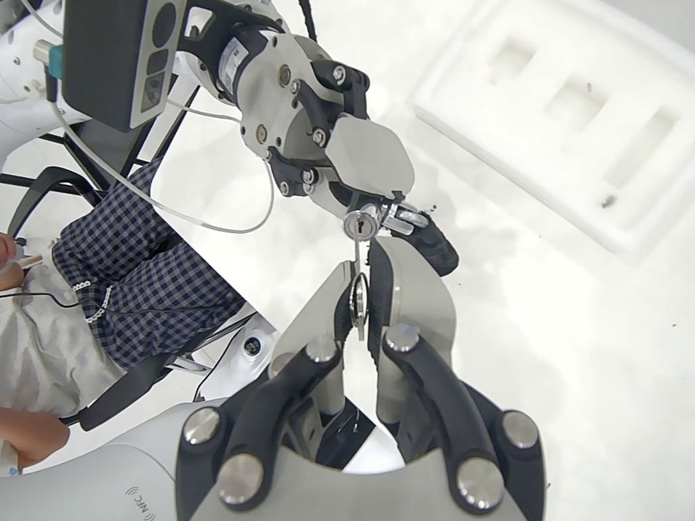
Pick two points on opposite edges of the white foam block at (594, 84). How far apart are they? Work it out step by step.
True span: about 21.8 cm
Endpoints: (522, 188), (638, 22)
Apparent span = sqrt((638 - 522)^2 + (188 - 22)^2) = 203 px
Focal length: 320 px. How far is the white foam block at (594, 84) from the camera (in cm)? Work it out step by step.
Distance = focal length * true span / apparent span = 320 * 21.8 / 203 = 34.4 cm
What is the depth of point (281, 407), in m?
0.070
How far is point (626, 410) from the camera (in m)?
0.355
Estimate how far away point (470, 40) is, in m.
0.376
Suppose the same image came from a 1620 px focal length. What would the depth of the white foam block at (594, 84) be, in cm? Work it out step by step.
Distance = focal length * true span / apparent span = 1620 * 21.8 / 203 = 174.0 cm
